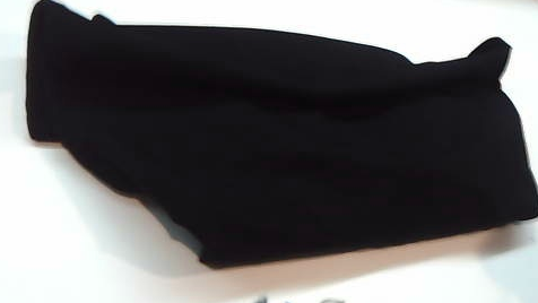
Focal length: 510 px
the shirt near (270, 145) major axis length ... 43 centimetres
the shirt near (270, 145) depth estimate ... 36 centimetres
